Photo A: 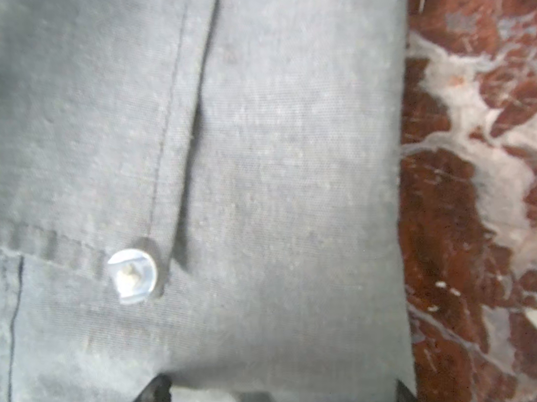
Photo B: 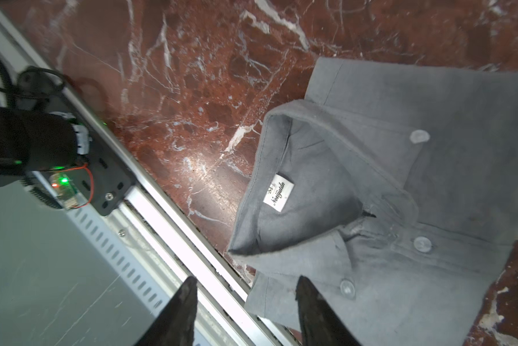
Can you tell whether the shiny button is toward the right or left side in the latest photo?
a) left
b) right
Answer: b
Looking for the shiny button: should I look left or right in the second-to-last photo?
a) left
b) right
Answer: a
